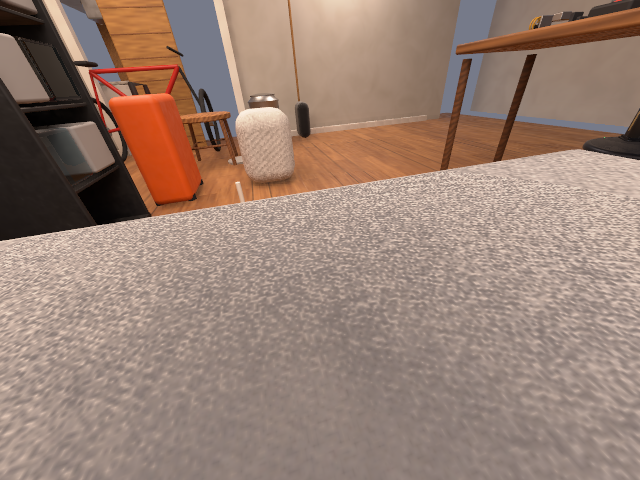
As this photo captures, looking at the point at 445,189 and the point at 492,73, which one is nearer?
the point at 445,189

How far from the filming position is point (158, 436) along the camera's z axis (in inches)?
5.06

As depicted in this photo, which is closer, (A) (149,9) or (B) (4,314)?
(B) (4,314)

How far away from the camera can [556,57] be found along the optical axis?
3413mm

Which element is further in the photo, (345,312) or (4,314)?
(4,314)

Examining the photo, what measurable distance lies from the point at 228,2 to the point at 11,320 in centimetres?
413.2

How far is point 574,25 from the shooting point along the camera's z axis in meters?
0.93

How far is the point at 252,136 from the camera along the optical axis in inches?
69.91

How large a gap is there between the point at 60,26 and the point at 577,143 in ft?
18.50

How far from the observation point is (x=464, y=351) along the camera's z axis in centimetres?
15.6

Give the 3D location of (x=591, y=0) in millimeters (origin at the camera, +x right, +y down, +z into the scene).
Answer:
(3350, -2956, 2977)

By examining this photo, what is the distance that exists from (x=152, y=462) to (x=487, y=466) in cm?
16.0

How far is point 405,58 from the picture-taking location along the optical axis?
3742mm

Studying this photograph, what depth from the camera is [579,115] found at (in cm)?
329.2

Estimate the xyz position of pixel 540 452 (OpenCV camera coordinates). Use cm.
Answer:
(10.3, 10.0, 11.3)

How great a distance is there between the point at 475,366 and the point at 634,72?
4.80 metres

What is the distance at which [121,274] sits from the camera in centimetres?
24.9

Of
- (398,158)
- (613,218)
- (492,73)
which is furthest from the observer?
(492,73)

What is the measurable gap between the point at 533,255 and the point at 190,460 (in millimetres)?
305

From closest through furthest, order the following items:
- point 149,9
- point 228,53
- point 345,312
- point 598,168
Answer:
1. point 345,312
2. point 598,168
3. point 149,9
4. point 228,53

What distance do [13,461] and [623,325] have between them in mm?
369

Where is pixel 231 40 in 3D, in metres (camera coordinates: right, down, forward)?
(-1.150, -2.592, 3.133)

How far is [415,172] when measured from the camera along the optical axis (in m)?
2.04
